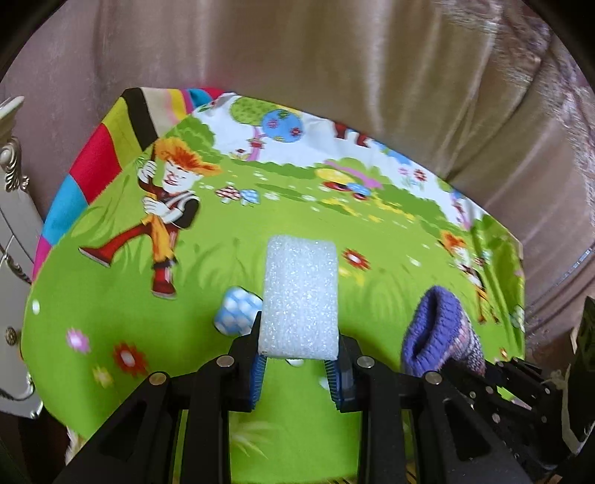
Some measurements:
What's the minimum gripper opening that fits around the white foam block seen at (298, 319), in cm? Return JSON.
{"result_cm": 3}
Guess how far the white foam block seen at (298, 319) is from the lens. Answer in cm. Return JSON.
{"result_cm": 8}
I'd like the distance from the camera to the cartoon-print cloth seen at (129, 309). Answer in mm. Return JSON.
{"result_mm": 168}
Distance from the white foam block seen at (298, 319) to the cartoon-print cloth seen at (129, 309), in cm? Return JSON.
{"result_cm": 18}
